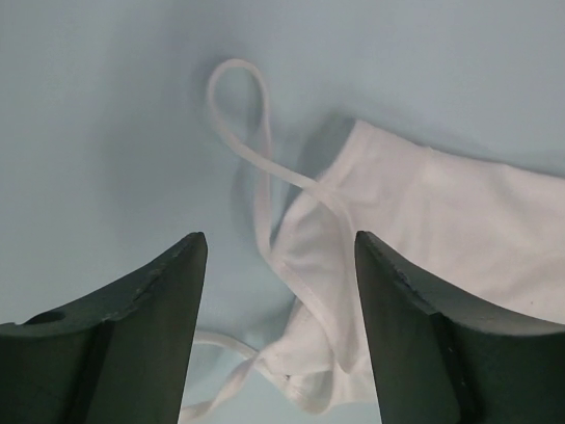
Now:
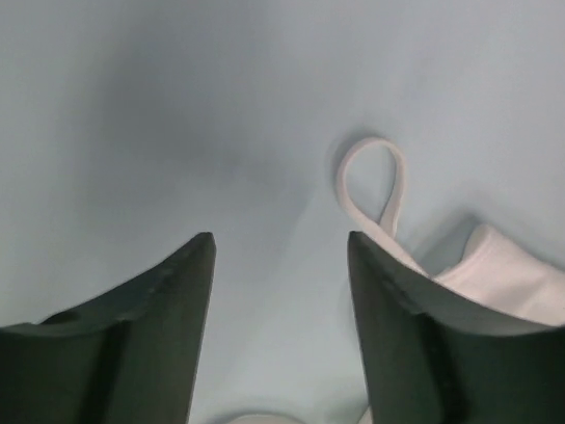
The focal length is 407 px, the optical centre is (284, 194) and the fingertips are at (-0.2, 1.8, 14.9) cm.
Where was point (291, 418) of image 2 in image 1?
[216, 332]
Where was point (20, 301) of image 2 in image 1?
out of view
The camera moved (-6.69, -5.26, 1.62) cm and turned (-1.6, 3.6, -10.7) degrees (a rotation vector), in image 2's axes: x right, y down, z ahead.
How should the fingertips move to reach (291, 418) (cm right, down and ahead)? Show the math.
In image 1: (216, 332)
Lens distortion: small
With the camera's turn undone = (216, 332) rotated by (1.6, -3.6, 10.7) degrees = (167, 304)
Shift in x = 167 − 291 = -124 px
Pixels from centre = 167 − 284 = -117 px
Depth = (focal length × move right − pixels from centre × move ahead) / shift = (407 × (-6.69) − (-117) × 1.62) / (-124) = (-2722.83 − (-189.54)) / (-124) = -2533.29 / (-124) = 20.4 cm
Right of the camera = (x − centre x) × depth / focal length = (291 − 284) × 20.4 / 407 = 0.4 cm
Down from the camera = (y − centre y) × depth / focal length = (418 − 194) × 20.4 / 407 = 11.2 cm
Offset = (right, down, depth) − fingertips = (0.4, 11.2, 20.4) − (-0.2, 1.8, 14.9) = (0.6, 9.4, 5.5) cm
Between the fingers? no
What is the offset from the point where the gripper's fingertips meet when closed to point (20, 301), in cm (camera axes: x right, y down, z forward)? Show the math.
In image 1: out of view, so can't triangulate
Depth by eye ≈ 16.4 cm
Right of the camera ≈ -10.8 cm
Down from the camera ≈ 4.4 cm
Offset = (right, down, depth) − fingertips = (-10.8, 4.4, 16.4) − (-0.2, 1.8, 14.9) = (-10.6, 2.6, 1.5) cm
Between the fingers? no
